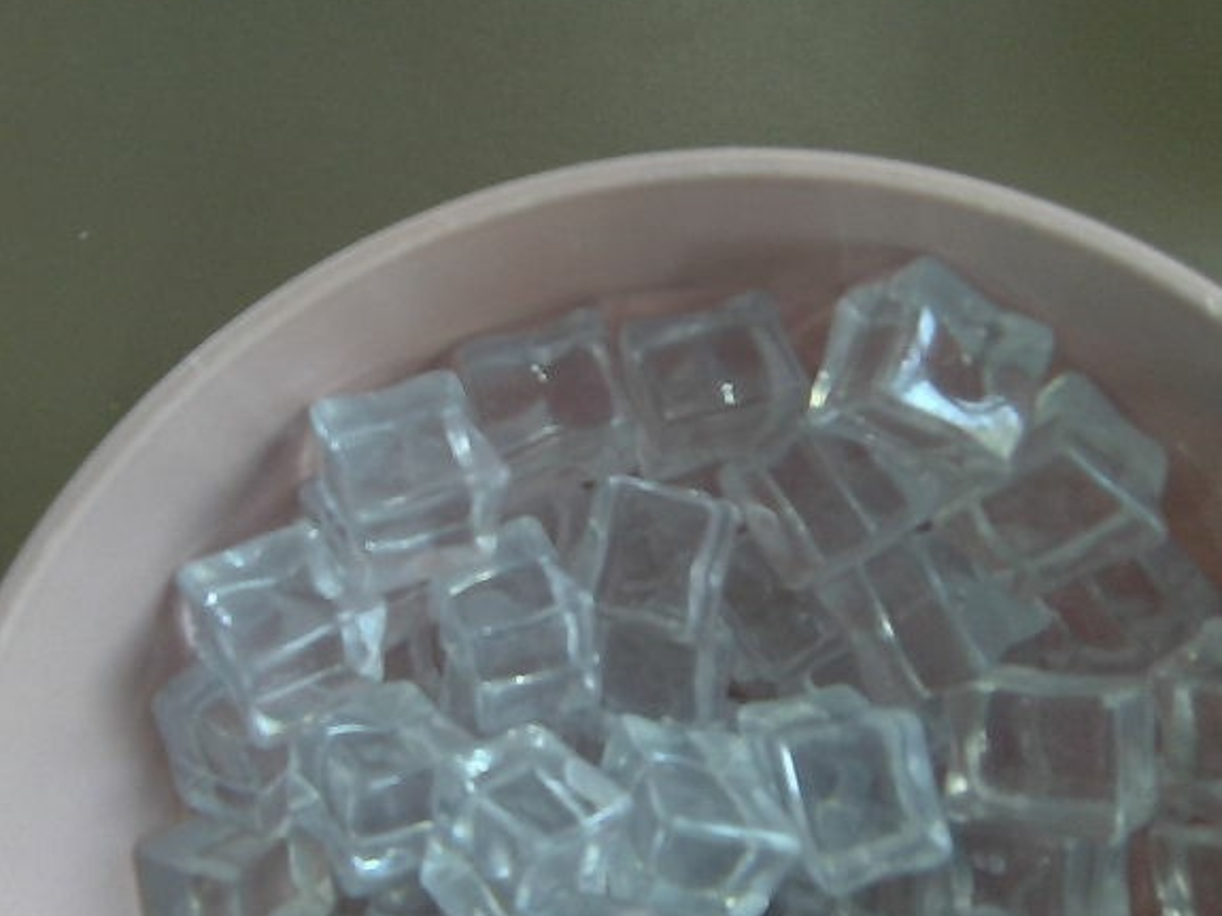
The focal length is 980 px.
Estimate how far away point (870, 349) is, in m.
0.137
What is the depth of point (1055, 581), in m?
0.142
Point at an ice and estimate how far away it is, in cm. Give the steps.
Pixel: (715, 377)
Opposite edges: (632, 402), (800, 363)
Apparent size = sqrt((800 - 632)^2 + (402 - 363)^2) = 172 px
Real size: about 2.5 cm
Depth = focal length * real size / apparent size = 980 * 2.5 / 172 = 14.2 cm
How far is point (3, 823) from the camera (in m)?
0.122
